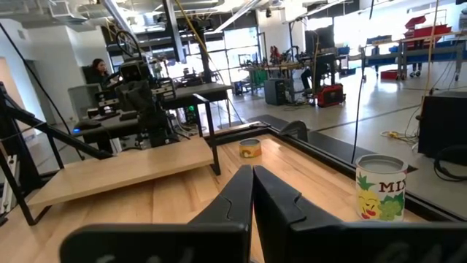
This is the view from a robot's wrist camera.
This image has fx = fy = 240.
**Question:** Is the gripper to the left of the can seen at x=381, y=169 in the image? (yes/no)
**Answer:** Yes

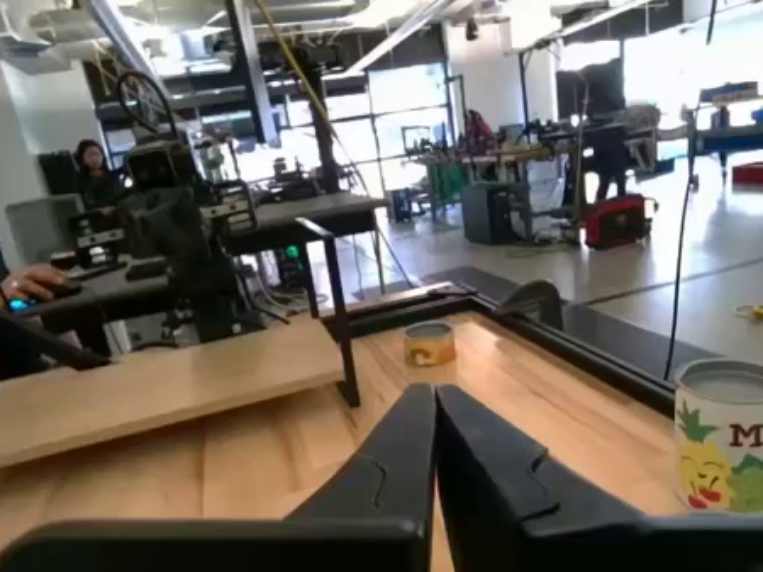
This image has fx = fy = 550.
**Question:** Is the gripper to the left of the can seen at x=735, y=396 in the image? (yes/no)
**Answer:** Yes

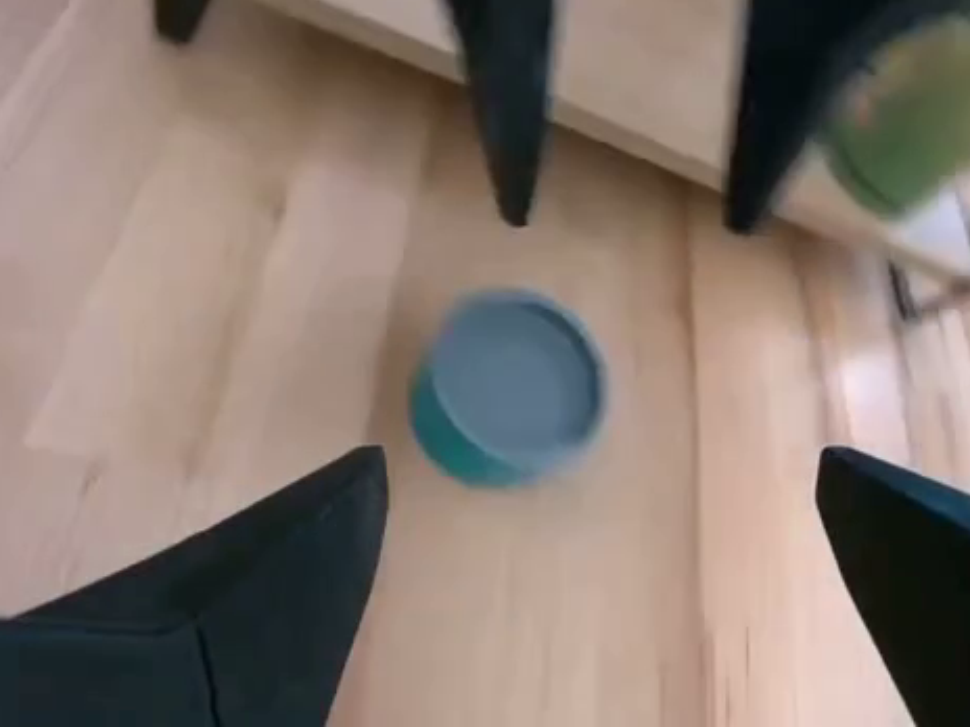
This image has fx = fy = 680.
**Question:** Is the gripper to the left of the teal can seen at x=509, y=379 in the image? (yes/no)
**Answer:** No

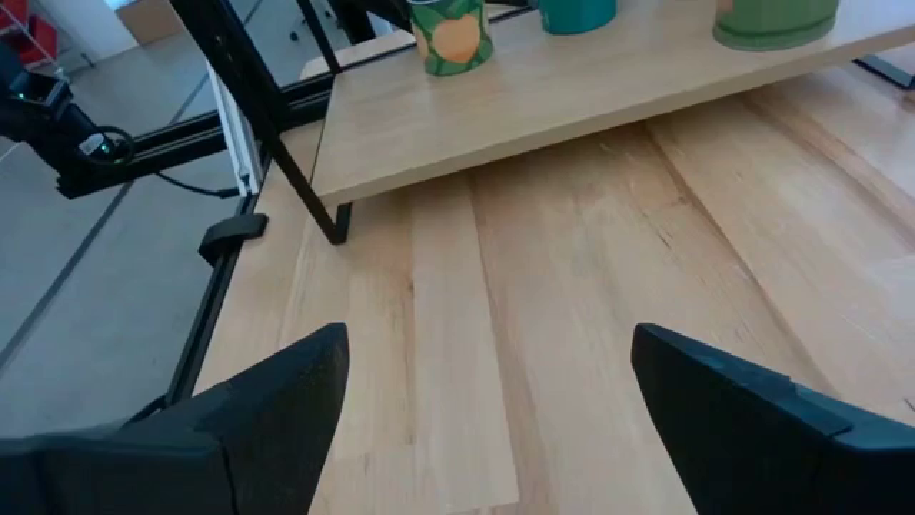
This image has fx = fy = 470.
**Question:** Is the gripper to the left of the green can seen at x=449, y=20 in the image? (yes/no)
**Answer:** No

